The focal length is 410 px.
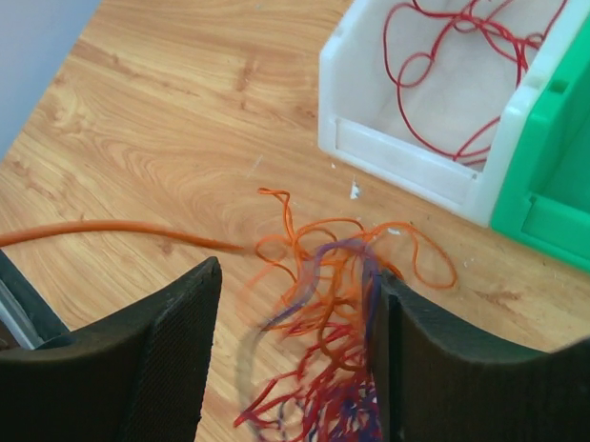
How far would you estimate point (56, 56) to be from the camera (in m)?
0.575

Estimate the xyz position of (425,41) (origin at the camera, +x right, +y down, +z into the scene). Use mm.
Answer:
(92, -127, 283)

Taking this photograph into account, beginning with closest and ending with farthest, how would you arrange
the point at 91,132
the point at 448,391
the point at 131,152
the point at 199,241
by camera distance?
the point at 448,391 → the point at 199,241 → the point at 131,152 → the point at 91,132

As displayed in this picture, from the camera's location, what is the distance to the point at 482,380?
4.7 cm

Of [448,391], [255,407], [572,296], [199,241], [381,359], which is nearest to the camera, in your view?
[448,391]

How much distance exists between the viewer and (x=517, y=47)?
0.257 metres

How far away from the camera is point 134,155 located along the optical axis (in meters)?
0.418

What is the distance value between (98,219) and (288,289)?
0.233m

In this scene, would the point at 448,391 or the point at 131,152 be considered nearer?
the point at 448,391

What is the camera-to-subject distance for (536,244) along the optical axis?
19.6 centimetres

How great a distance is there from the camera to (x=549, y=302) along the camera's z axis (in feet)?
0.703

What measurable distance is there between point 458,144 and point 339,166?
0.277ft

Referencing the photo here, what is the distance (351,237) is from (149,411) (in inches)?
8.28

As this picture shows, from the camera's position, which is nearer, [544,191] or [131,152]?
[544,191]

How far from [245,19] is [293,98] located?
124 millimetres

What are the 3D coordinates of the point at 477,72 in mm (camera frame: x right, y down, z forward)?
(123, -100, 270)

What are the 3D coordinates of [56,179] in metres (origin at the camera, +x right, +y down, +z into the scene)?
(-0.271, -0.047, 0.471)

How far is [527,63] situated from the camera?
9.99 inches

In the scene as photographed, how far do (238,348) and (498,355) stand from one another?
25.4cm

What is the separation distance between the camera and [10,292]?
17.75 inches

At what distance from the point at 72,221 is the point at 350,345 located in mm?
329

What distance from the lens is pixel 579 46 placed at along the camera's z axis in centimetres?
16.9
